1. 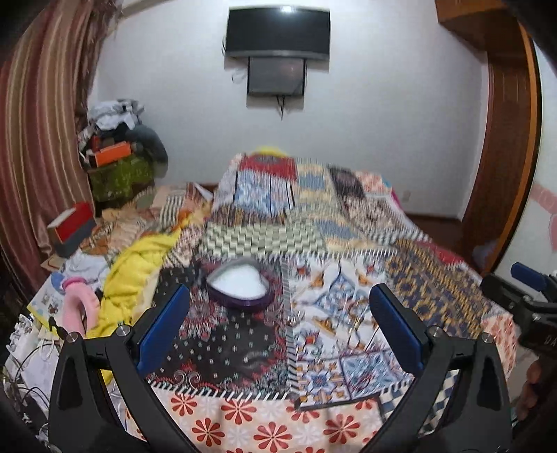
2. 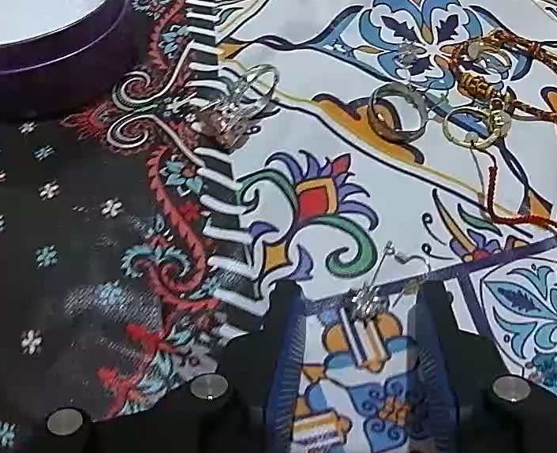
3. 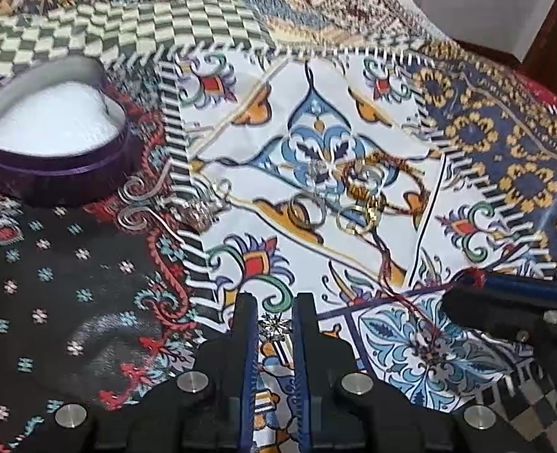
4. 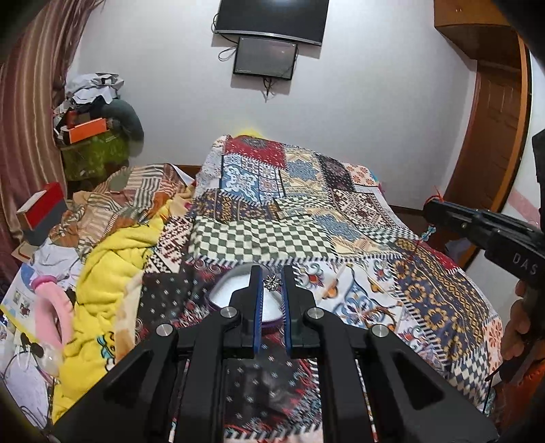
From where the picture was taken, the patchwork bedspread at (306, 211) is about twenty-one inches away.
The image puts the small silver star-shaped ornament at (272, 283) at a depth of eleven inches.
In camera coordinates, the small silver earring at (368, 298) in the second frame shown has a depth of five inches.
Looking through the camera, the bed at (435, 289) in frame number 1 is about eleven inches away.
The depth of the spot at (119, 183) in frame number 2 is six inches.
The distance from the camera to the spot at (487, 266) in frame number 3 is nine inches.
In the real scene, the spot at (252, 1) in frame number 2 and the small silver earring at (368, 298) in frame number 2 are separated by five inches, point to point.
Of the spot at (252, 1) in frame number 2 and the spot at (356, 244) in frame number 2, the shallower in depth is the spot at (356, 244) in frame number 2.
